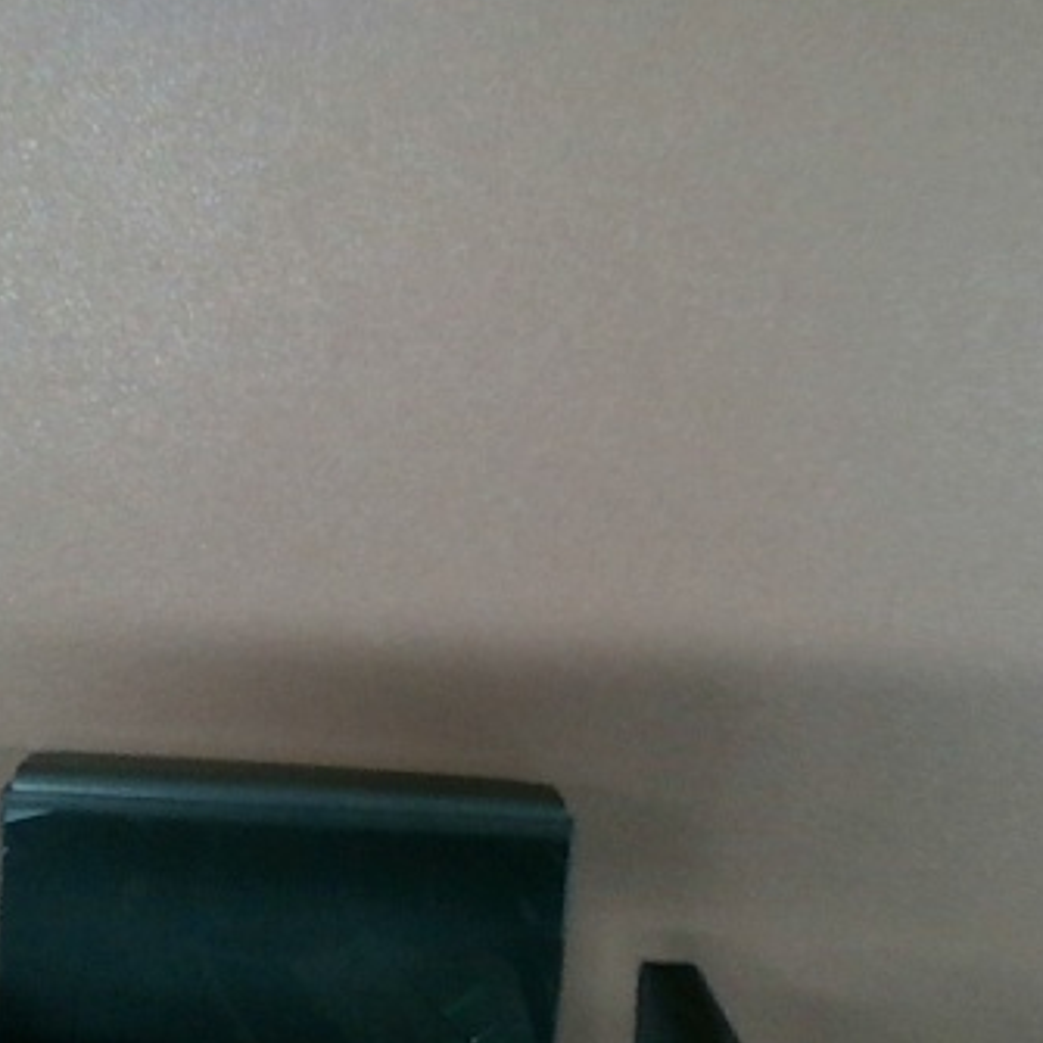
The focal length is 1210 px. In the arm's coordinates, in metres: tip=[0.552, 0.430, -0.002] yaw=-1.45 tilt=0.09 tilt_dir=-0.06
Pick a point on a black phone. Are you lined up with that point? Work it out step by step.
Black phone: pixel (278, 1019)
Going straight down, the gripper lands at: (292, 991)
Gap right in the picture ~ -0.001 m
Gap up in the picture ~ 0.002 m
Picture right, in the arm's axes = (cos(yaw), sin(yaw)) = (cos(-1.45), sin(-1.45)) = (0.121, -0.993)
Picture up, in the arm's axes = (-sin(yaw), cos(yaw)) = (0.993, 0.121)
Move = gap right * picture right + gap up * picture up = -0.001 * (0.121, -0.993) + 0.002 * (0.993, 0.121) = (0.002, 0.001) m
New position = tip + move = (0.552, 0.430) + (0.002, 0.001) = (0.554, 0.431) m
Length of the move = sqrt(0.002**2 + 0.001**2) = 0.002 m
Lined up (within 0.02 m)? 0.002 < 0.02, so yes
